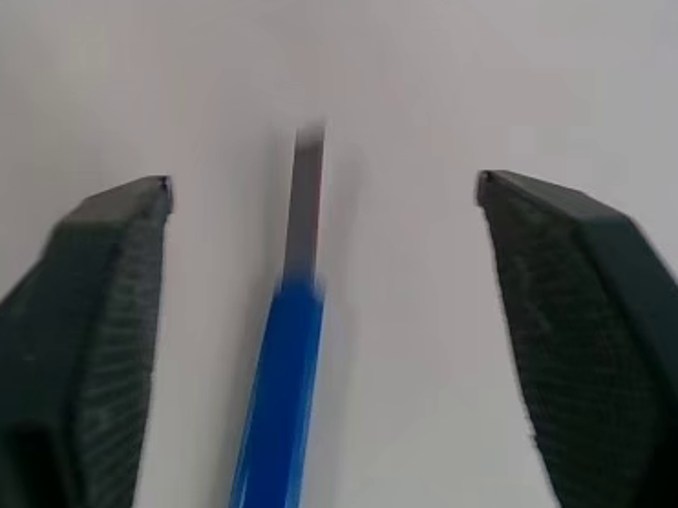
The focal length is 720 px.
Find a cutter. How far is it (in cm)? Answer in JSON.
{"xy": [278, 402], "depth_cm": 15.6}
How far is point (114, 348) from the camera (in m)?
0.069
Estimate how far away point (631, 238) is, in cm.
7.3
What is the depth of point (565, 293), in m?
0.074
